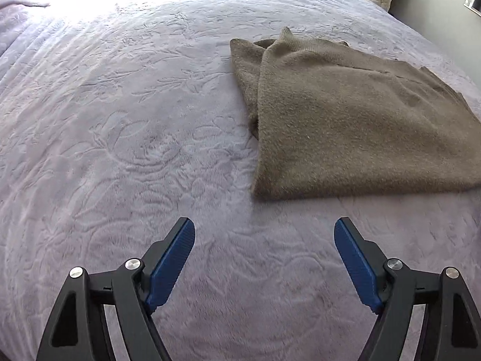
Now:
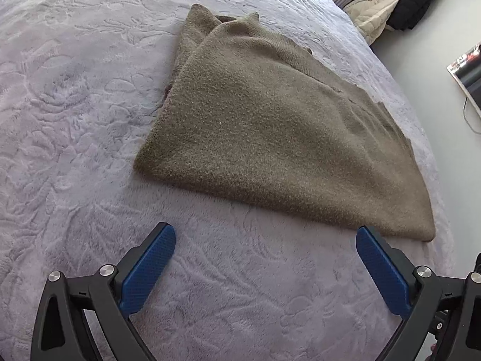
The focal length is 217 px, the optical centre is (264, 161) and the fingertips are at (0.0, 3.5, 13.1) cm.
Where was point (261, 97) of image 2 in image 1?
[330, 103]
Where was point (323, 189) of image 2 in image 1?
[405, 165]
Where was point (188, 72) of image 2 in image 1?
[265, 103]
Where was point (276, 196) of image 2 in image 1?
[372, 182]
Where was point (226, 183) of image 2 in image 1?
[332, 184]
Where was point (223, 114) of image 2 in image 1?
[307, 129]
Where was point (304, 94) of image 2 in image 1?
[361, 88]
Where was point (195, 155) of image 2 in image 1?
[300, 169]
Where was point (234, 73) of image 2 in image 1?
[300, 90]
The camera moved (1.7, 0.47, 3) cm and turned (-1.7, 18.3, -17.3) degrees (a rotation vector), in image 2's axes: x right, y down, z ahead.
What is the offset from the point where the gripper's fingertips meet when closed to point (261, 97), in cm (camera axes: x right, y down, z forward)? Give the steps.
Same point in image 1: (330, 103)
Lens distortion: small
With the camera's turn undone = (330, 103) rotated by (1.7, -18.3, 17.3) degrees = (274, 111)
Shift in y = 111 - 97 = 14 px
Pixels from centre = 111 - 161 = -50 px
Depth = (focal length * move down - pixels from centre * move ahead) / shift = (217 * 0.47 - (-50) * 3) / 14 = (101.99 - (-150)) / 14 = 251.99 / 14 = 18.0 cm
Right of the camera: about -0.2 cm
Down from the camera: about -5.5 cm
From the fingertips = (right, down, depth) - fingertips = (-0.2, -5.5, 18.0) - (0.0, 3.5, 13.1) = (-0.2, -9.0, 4.9) cm
Would closing now pinch that exact spot? no
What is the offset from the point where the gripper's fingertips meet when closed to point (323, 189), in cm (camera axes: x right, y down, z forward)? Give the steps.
Same point in image 1: (405, 165)
Lens distortion: too large to triangulate
Depth: about 18.0 cm
Right of the camera = (x - centre x) * depth / focal length = (323 - 264) * 18.0 / 217 = 4.9 cm
Down from the camera = (y - centre y) * depth / focal length = (189 - 161) * 18.0 / 217 = 2.3 cm
From the fingertips = (right, down, depth) - fingertips = (4.9, 2.3, 18.0) - (0.0, 3.5, 13.1) = (4.9, -1.2, 4.9) cm
Would closing now pinch that exact spot? no
